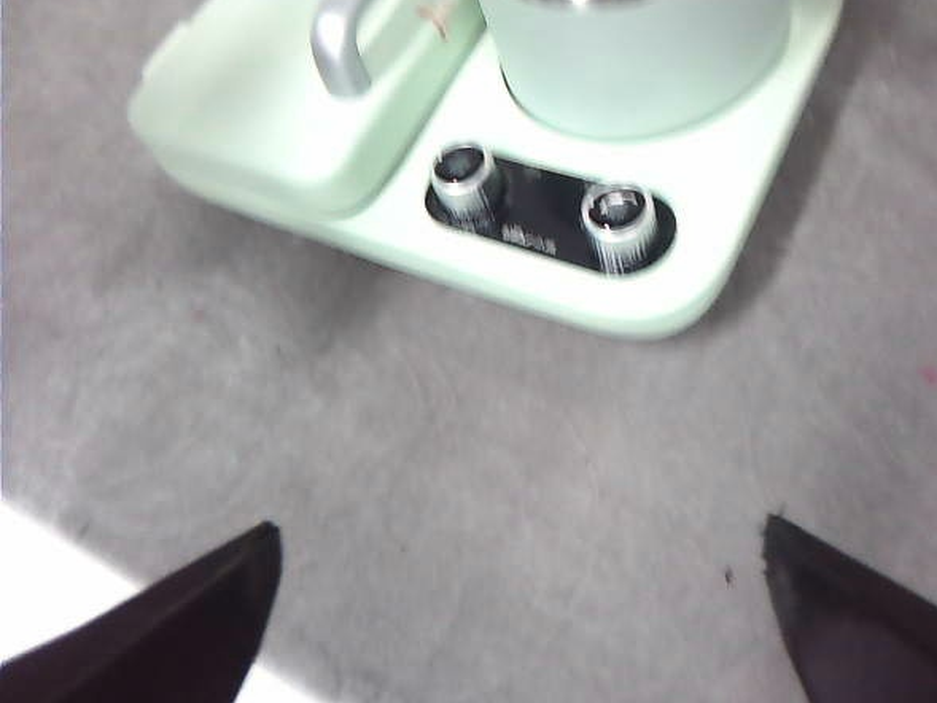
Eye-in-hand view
how much left or right till im lined up with the pot at 637,64 right 2.0 inches
how much up/down does the arm need to go, in the end effector's frame, to face the pot at 637,64 straight on up 3.3 inches
Estimate how much forward motion is left before the fingertips draw even with the pot at 637,64. 9.4 inches
